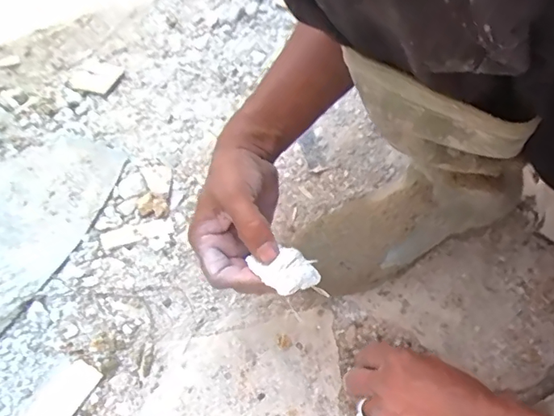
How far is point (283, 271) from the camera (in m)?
0.381
